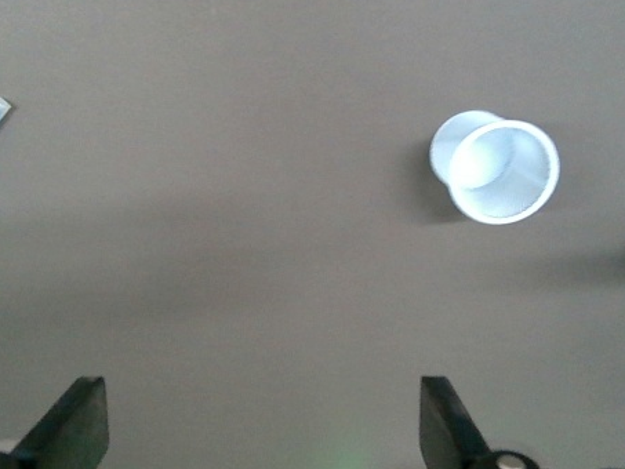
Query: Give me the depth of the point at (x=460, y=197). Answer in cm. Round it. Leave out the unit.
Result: 47
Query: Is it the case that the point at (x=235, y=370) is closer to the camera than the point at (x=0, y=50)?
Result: no
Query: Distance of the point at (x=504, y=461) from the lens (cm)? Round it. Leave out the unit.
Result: 11
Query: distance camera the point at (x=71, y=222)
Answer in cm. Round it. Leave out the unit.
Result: 57
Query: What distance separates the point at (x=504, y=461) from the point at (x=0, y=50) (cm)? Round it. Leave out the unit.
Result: 57
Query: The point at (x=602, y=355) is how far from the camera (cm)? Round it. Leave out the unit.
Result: 64
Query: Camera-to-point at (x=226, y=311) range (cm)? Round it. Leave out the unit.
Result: 61
